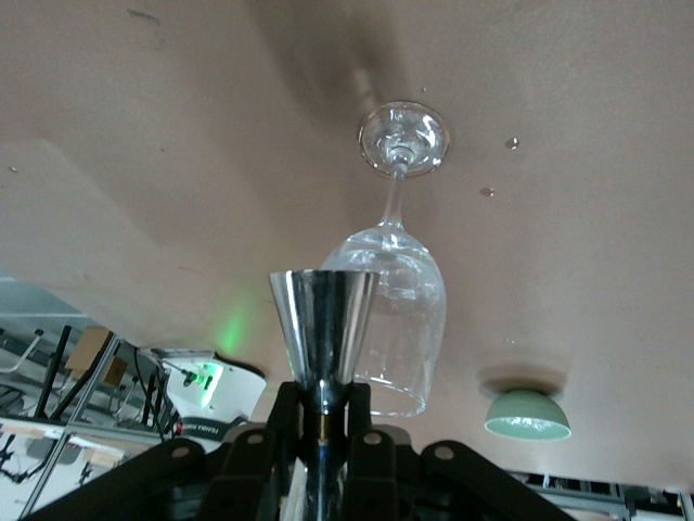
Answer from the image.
<question>depth of the cup at pixel (322, 327)</question>
<answer>13.9 cm</answer>
<question>How far is the point at (505, 497) from where the picture was taken?</question>
<answer>9.4 cm</answer>
